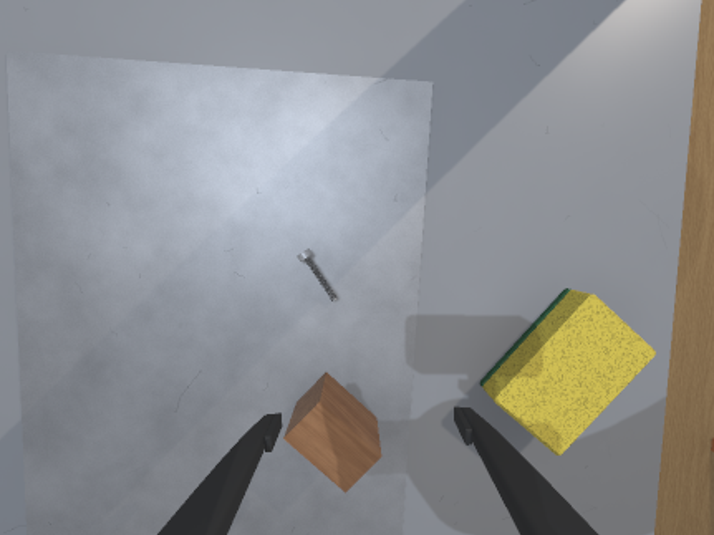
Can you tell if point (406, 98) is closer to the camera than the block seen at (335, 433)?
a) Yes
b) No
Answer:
b
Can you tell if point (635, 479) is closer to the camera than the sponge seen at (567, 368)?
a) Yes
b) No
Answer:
b
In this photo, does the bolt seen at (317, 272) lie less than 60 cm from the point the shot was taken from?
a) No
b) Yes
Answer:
b
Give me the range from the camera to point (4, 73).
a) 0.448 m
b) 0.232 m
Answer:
b
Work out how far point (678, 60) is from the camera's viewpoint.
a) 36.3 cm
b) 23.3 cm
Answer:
b
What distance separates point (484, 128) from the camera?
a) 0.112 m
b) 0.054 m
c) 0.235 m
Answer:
c
